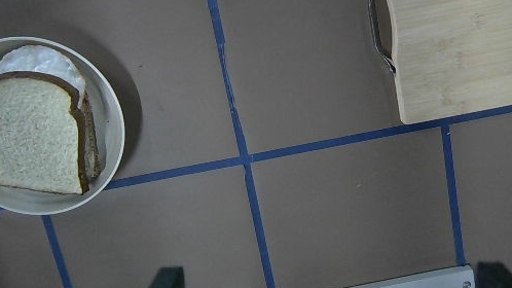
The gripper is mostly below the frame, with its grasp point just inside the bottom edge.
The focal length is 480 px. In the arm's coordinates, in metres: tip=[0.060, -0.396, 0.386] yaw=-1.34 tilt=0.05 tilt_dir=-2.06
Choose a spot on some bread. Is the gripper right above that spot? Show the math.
Bread: pixel (35, 123)
Where the gripper would land: (290, 104)
Offset right in the image ≈ -0.269 m
Offset up in the image ≈ -0.007 m
Image right, in the arm's axes = (cos(yaw), sin(yaw)) = (cos(-1.34), sin(-1.34)) = (0.229, -0.973)
Image up, in the arm's axes = (-sin(yaw), cos(yaw)) = (0.973, 0.229)
Move = offset right * image right + offset up * image up = -0.269 * (0.229, -0.973) + (-0.007) * (0.973, 0.229) = (-0.068, 0.260) m
Target = tip + move = (0.060, -0.396) + (-0.068, 0.260) = (-0.008, -0.136) m
Length of the move = sqrt((-0.068)^2 + 0.260^2) = 0.269 m
Lined up (within 0.02 m)? 0.269 >= 0.02, so no
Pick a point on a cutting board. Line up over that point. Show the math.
Cutting board: pixel (476, 21)
Where the gripper would land: (290, 104)
Offset right in the image ≈ 0.206 m
Offset up in the image ≈ 0.089 m
Image right, in the arm's axes = (cos(yaw), sin(yaw)) = (cos(-1.34), sin(-1.34)) = (0.229, -0.973)
Image up, in the arm's axes = (-sin(yaw), cos(yaw)) = (0.973, 0.229)
Move = offset right * image right + offset up * image up = 0.206 * (0.229, -0.973) + 0.089 * (0.973, 0.229) = (0.134, -0.180) m
Target = tip + move = (0.060, -0.396) + (0.134, -0.180) = (0.194, -0.576) m
Length of the move = sqrt(0.134^2 + (-0.180)^2) = 0.224 m
Lined up before moving (within 0.02 m)? 0.224 >= 0.02, so no
